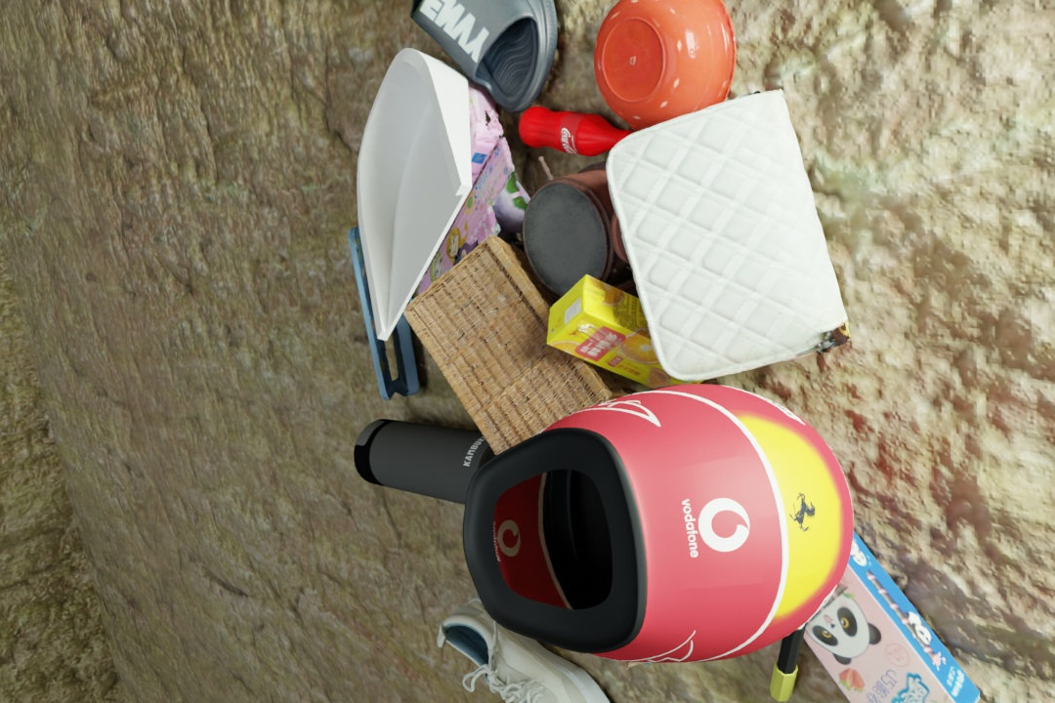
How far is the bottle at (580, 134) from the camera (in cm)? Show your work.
Edges: (519, 120), (627, 135)
Actual size across the line of sight ≈ 9.5 cm
Apparent size = √((627 − 519)² + (135 − 120)²) = 109 px
Focal length ≈ 900 px
Distance from the camera = focal length × actual size / apparent size = 900 × 9.5 / 109 = 78.4 cm
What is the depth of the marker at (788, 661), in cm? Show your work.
Edges: (794, 631), (780, 702)
Actual size across the line of sight ≈ 6.1 cm
Apparent size = √((794 − 780)² + (702 − 631)²) = 72 px
Distance from the camera = focal length × actual size / apparent size = 900 × 6.1 / 72 = 76.2 cm
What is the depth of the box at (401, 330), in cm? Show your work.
Edges: (355, 226), (394, 395)
Actual size across the line of sight ≈ 20.5 cm
Apparent size = √((394 − 355)² + (395 − 226)²) = 173 px
Distance from the camera = focal length × actual size / apparent size = 900 × 20.5 / 173 = 106.6 cm
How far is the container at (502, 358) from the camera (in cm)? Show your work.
Edges: (448, 271), (561, 418)
Actual size across the line of sight ≈ 17.0 cm
Apparent size = √((561 − 448)² + (418 − 271)²) = 185 px
Distance from the camera = focal length × actual size / apparent size = 900 × 17.0 / 185 = 82.7 cm
